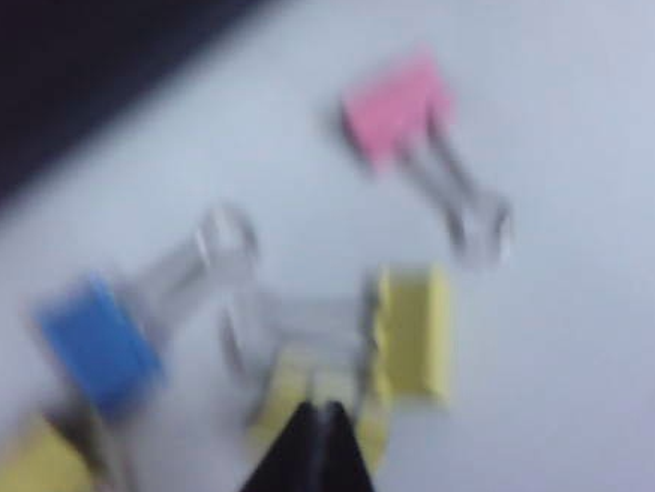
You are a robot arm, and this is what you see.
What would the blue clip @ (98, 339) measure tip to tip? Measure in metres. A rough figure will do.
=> That's around 0.03 metres.
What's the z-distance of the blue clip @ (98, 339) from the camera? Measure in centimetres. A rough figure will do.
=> About 15 centimetres.
